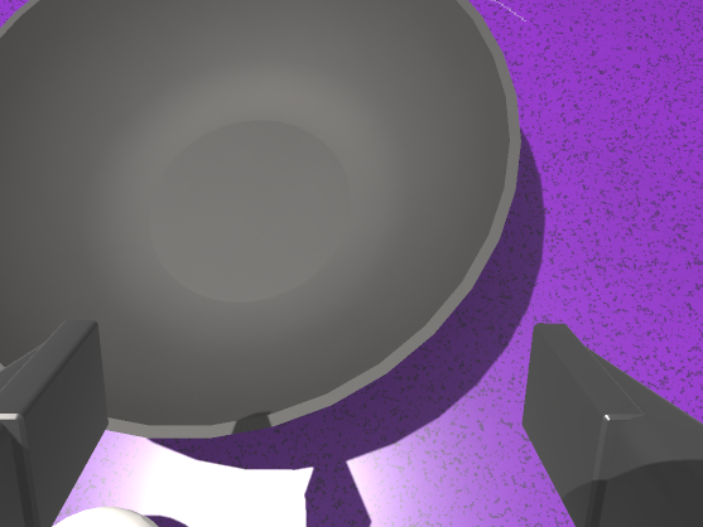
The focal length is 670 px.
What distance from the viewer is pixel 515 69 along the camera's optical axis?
25.3cm

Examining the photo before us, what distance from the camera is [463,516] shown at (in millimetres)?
194

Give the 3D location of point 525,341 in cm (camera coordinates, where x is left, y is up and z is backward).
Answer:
(-5.5, -2.5, -21.3)

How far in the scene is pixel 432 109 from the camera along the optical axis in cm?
22.2

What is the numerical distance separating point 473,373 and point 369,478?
46 millimetres

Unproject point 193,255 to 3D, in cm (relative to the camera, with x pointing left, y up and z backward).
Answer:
(5.4, 0.3, -23.1)

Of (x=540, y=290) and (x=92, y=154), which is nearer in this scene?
(x=540, y=290)

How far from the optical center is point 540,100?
0.247 metres

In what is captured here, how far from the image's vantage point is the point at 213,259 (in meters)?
0.229

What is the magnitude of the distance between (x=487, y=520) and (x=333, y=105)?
0.150 meters

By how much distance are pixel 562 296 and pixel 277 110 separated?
12.2 centimetres

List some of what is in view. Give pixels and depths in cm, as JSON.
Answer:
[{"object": "bowl", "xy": [226, 182], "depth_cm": 24.1}]

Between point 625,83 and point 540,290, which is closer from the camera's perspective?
point 540,290

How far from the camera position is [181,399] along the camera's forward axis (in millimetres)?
186

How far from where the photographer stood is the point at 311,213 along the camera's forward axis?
0.233 m

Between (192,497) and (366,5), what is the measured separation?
0.171m

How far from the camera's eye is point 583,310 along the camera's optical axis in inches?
8.45
